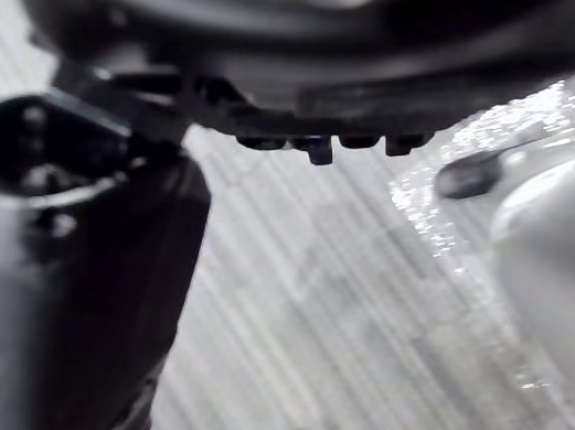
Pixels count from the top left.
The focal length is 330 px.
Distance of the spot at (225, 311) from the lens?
around 81.4 cm
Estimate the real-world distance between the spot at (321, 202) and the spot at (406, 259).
around 20.2 cm
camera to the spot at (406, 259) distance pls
around 64.1 cm
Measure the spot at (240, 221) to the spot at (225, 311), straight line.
around 22.7 cm
